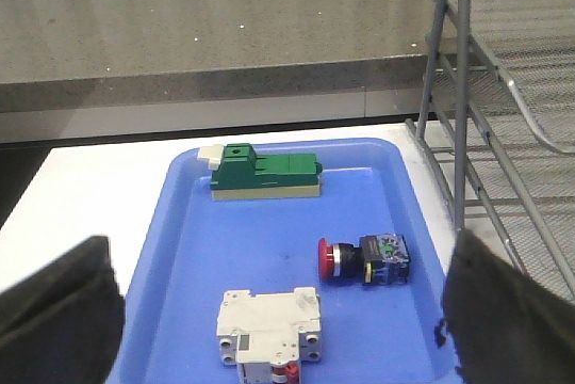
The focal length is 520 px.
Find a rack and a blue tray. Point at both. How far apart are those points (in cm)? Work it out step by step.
Rack: at (565, 196), depth ≈ 52.5 cm
Blue tray: at (208, 246), depth ≈ 51.2 cm
Difference in the image plane ≈ 35.9 cm
Depth difference = 52.5 - 51.2 = 1.3 cm
Total distance = √(difference in the image plane² + depth difference²) = √(35.9² + 1.3²) = 35.9 cm
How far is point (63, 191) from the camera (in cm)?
61.0
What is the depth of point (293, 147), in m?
0.600
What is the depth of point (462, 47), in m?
0.429
